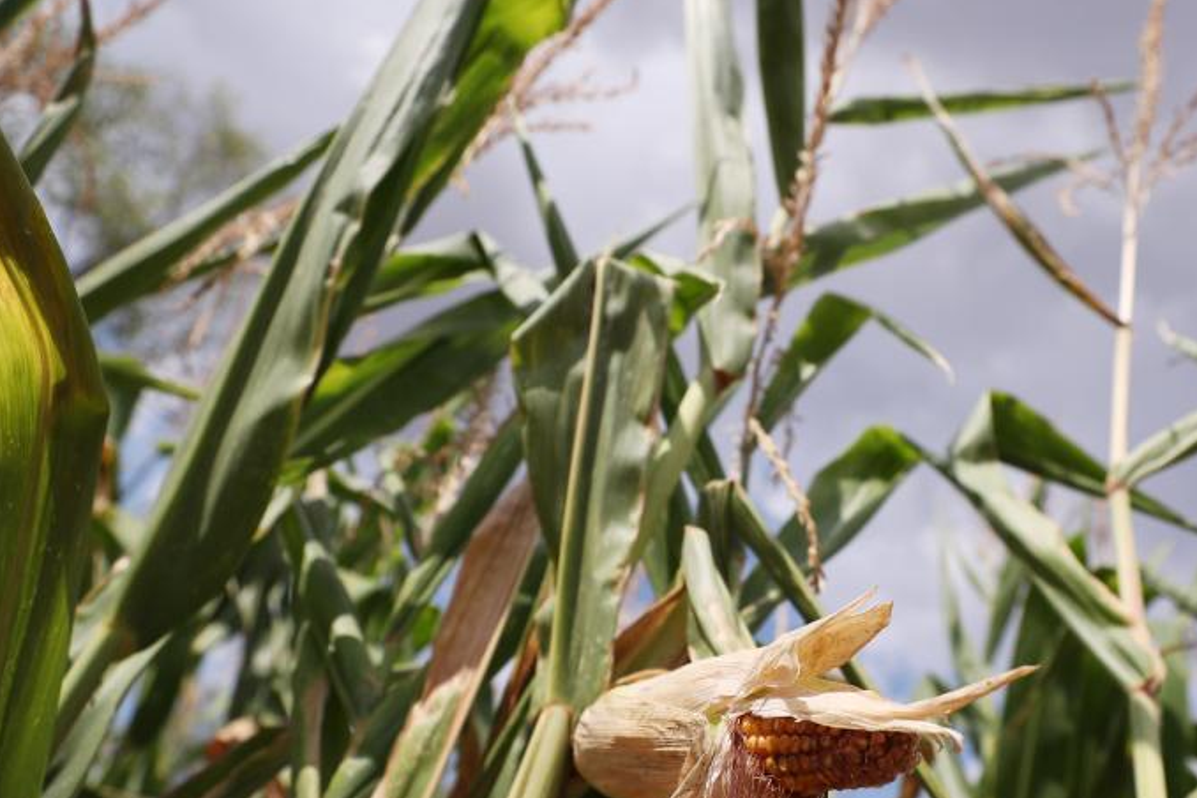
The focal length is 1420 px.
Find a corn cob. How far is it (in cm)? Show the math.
Location: (825, 752)
Edge pixels: (742, 745), (915, 763)
Span in the image = sqrt((915 - 742)^2 + (763 - 745)^2) = 174 px
Actual span: about 7.6 cm
Depth = focal length * actual span / span in the image = 1420 * 7.6 / 174 = 62.0 cm
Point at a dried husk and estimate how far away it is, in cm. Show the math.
Location: (639, 740)
Edge pixels: (576, 767), (707, 715)
Span in the image = sqrt((707 - 576)^2 + (767 - 715)^2) = 141 px
Actual span: about 6.6 cm
Depth = focal length * actual span / span in the image = 1420 * 6.6 / 141 = 66.5 cm
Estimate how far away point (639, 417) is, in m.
0.831
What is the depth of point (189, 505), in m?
0.770
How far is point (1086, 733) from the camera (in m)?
1.168
